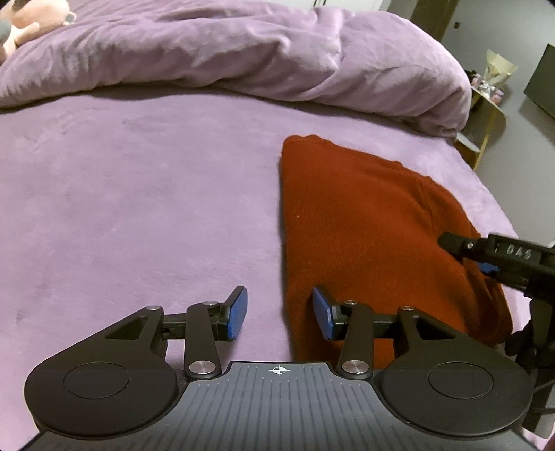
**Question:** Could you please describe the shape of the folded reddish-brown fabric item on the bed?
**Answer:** It is roughly rectangular with rounded, soft edges.

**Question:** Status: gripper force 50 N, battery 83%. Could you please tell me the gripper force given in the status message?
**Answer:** 50 N

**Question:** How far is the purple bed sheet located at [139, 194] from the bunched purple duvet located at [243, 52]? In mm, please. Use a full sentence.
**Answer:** Between the purple bed sheet located at [139, 194] and the bunched purple duvet located at [243, 52], the distance is 299 millimetres.

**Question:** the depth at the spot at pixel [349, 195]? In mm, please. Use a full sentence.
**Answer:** The spot at pixel [349, 195] has a depth from the camera of 209 millimetres.

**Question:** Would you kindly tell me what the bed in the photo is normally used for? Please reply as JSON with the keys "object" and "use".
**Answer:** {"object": "bed", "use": "sleeping or resting"}

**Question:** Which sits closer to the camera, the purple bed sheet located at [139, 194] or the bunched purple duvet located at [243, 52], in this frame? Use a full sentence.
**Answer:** Of the purple bed sheet located at [139, 194] and the bunched purple duvet located at [243, 52], nearest the camera position is the purple bed sheet.

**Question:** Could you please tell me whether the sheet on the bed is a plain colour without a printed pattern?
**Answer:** Yes, it is plain.

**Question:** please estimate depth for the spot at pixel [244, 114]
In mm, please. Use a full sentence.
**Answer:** From the viewpoint of this photo, the spot at pixel [244, 114] is 370 millimetres away.

